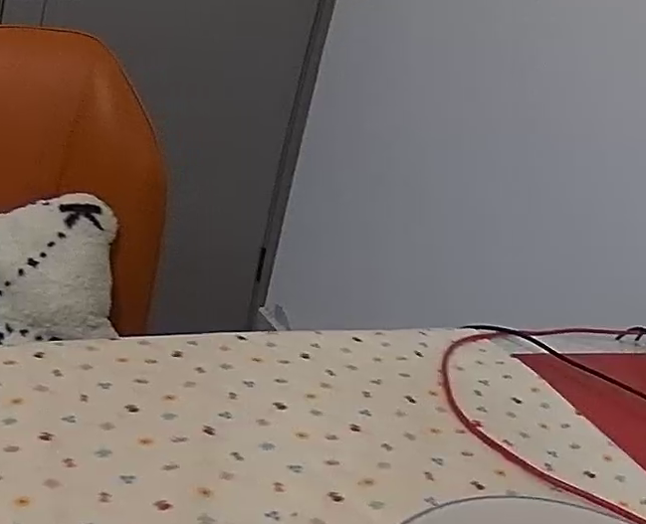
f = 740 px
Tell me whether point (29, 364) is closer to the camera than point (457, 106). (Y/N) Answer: Y
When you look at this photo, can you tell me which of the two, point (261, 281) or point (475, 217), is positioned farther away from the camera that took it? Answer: point (261, 281)
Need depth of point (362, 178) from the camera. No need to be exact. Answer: roughly 174cm
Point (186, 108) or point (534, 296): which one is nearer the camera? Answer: point (534, 296)
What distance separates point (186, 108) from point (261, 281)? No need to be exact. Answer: roughly 57cm
